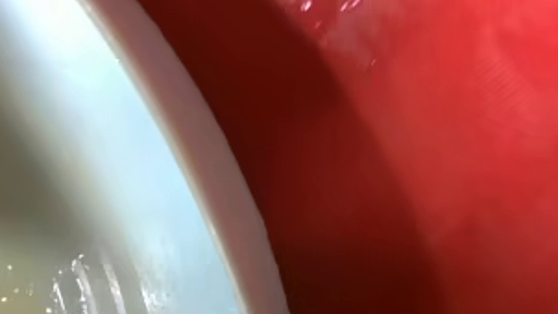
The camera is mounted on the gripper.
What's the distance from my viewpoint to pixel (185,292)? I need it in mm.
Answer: 94
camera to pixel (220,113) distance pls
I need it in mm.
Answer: 92
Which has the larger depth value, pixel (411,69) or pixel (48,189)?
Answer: pixel (48,189)
